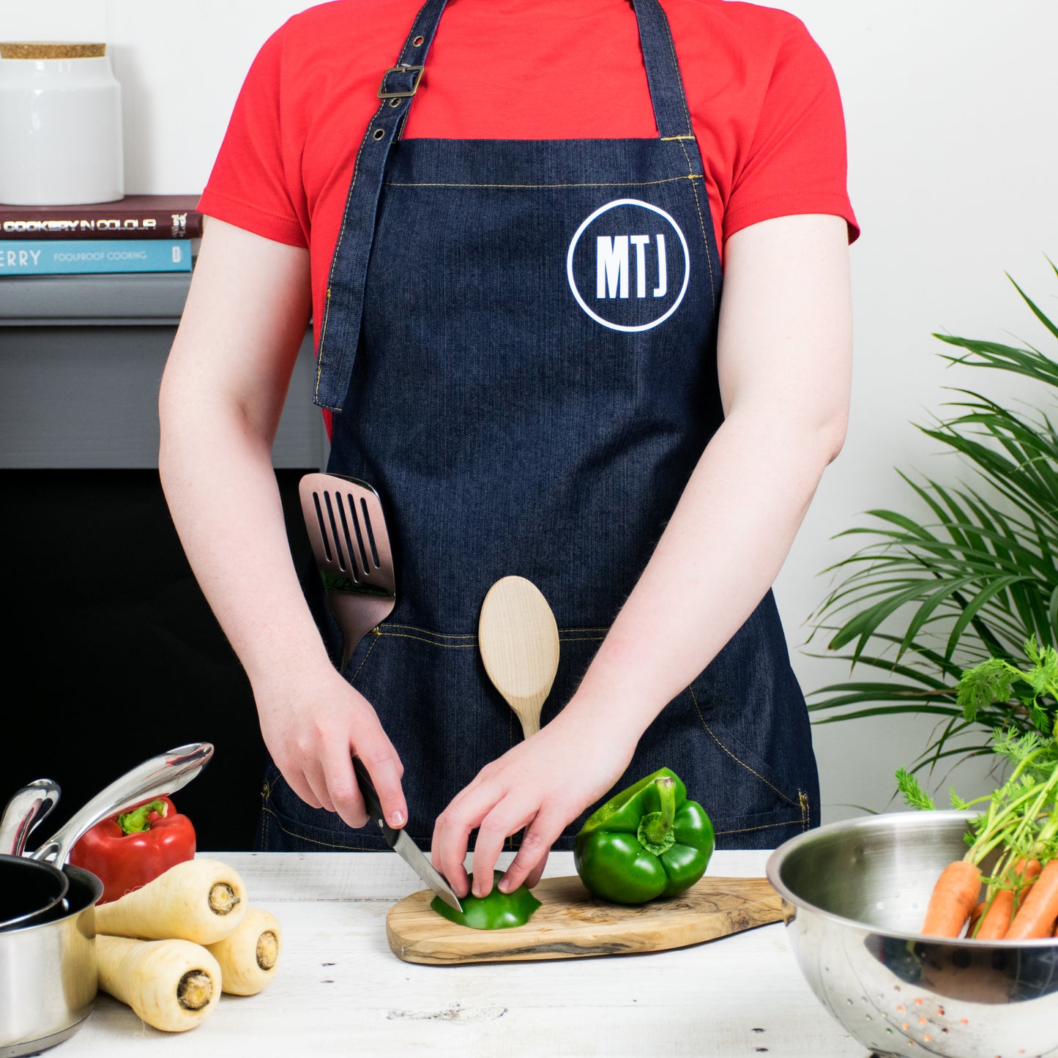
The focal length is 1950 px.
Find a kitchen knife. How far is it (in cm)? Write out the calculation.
Position in the image: (402, 840)
Edges: (352, 758), (460, 912)
Span in the image = √((460 - 352)² + (912 - 758)²) = 188 px
Physical span ≈ 12.4 cm
Depth = focal length × physical span / span in the image = 1950 × 12.4 / 188 = 128.6 cm
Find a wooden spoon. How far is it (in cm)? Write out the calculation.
Position in the image: (520, 646)
Edges: (509, 577), (532, 734)
Span in the image = √((532 - 509)² + (734 - 577)²) = 159 px
Physical span ≈ 12.3 cm
Depth = focal length × physical span / span in the image = 1950 × 12.3 / 159 = 150.8 cm
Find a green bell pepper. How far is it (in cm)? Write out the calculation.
Position in the image: (644, 842)
Edges: (581, 880), (703, 808)
Span in the image = √((703 - 581)² + (880 - 808)²) = 142 px
Physical span ≈ 9.5 cm
Depth = focal length × physical span / span in the image = 1950 × 9.5 / 142 = 130.5 cm
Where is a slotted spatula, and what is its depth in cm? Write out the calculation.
Position in the image: (349, 553)
Edges: (332, 474), (343, 671)
Span in the image = √((343 - 332)² + (671 - 474)²) = 197 px
Physical span ≈ 16.0 cm
Depth = focal length × physical span / span in the image = 1950 × 16.0 / 197 = 158.4 cm
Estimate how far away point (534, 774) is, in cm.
126.1
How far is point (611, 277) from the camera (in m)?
1.531
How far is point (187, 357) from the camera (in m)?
1.548
